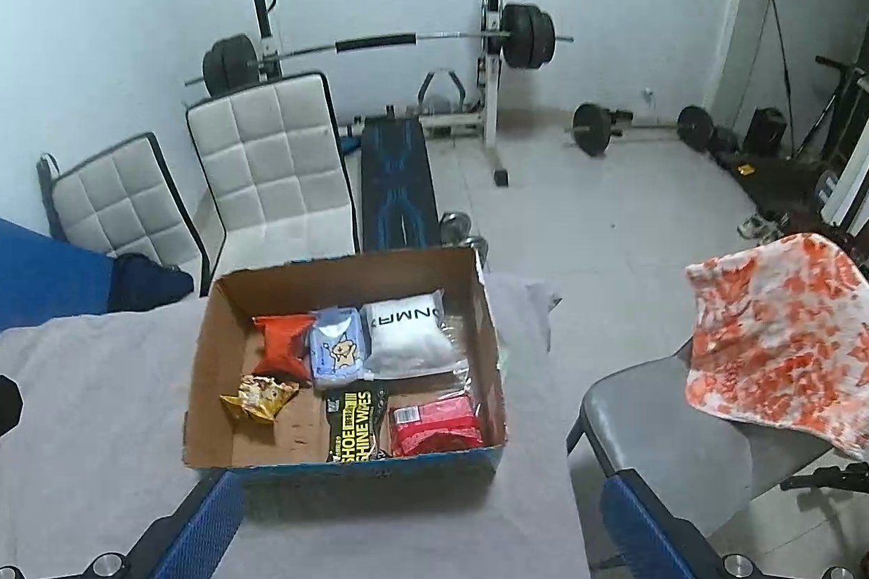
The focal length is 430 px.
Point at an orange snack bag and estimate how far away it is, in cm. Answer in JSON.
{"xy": [281, 345], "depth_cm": 51.3}
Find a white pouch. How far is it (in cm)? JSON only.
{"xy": [409, 330], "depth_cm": 50.8}
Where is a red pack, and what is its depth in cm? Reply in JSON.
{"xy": [434, 426], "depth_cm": 47.3}
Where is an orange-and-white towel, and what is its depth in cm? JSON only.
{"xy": [790, 343], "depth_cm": 61.2}
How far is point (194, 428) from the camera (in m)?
0.425
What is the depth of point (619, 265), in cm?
159.5
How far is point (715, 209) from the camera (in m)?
1.793
